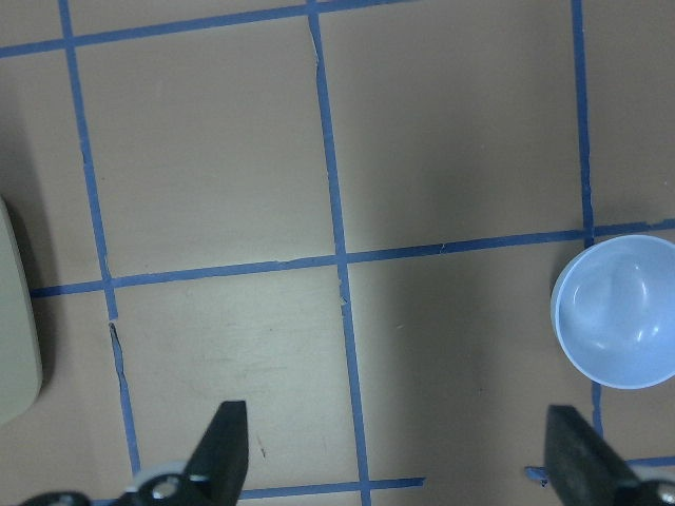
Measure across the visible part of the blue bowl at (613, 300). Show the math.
Physical size ≈ 13.3 cm
Edges: (612, 239), (612, 386)
Size in pixels = 386 − 239 = 147 px
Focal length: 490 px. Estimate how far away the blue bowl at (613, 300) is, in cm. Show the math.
Distance = focal length × physical size ÷ size in pixels = 490 × 13.3 ÷ 147 = 44.3 cm
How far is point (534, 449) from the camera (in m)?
0.503
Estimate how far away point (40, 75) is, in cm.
48.3
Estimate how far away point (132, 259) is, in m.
0.500
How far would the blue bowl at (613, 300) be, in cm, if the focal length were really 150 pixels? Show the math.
Distance = focal length × physical size ÷ size in pixels = 150 × 13.3 ÷ 147 = 13.6 cm
